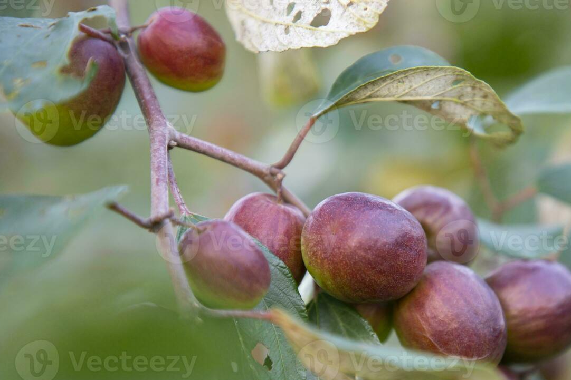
**Question:** Quick question, how long is the small twig at pixel 240,163? (Unit: metres) A rough figure will do.
**Answer:** Approximately 0.03 metres

**Question:** What's the spatial distance between the green leaf at pixel 391,368 and the small twig at pixel 240,163? (Unit: metres) A rough figure will do.
**Answer:** Approximately 0.06 metres

**Question:** Would you say the unripe fruit at pixel 364,247 is wider than 0.01 metres?
**Answer:** Yes

**Question:** Which is farther away in this picture, the small twig at pixel 240,163 or the green leaf at pixel 391,368?
**Answer:** The small twig

**Question:** What distance is the unripe fruit at pixel 364,247 from the camera at? (Unit: metres) A rough figure will do.
**Answer:** Approximately 0.21 metres

